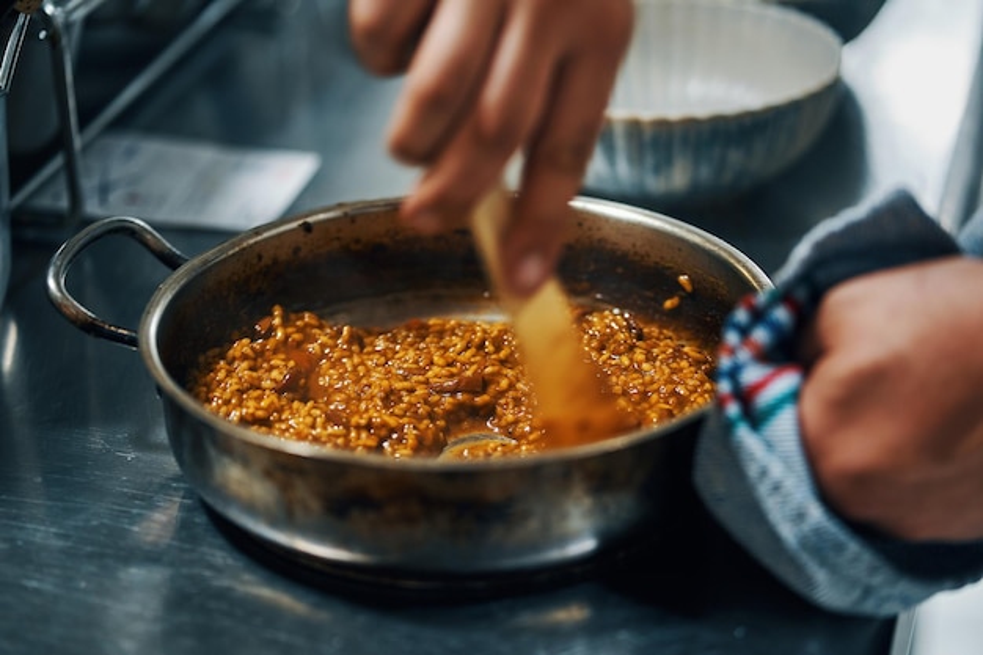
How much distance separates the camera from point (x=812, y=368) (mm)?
Around 737 mm.
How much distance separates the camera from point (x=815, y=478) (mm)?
Around 733 mm.
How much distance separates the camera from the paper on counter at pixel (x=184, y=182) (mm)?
Around 1180 mm.
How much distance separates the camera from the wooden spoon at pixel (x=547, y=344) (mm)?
Around 792 mm.
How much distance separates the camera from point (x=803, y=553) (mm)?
Around 747 mm.
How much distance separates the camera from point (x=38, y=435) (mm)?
Around 916 mm.
